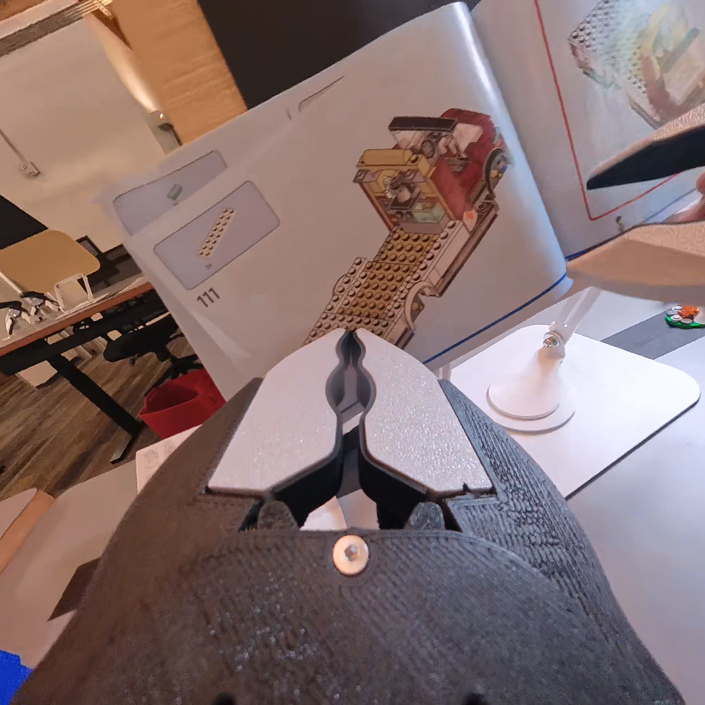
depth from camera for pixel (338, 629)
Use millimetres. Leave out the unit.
42

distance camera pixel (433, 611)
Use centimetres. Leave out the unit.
4.4

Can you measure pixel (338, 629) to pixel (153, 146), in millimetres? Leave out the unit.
4678

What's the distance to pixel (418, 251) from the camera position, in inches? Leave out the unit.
5.2

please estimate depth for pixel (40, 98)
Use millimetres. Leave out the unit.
3033

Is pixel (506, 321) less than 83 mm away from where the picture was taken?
nope

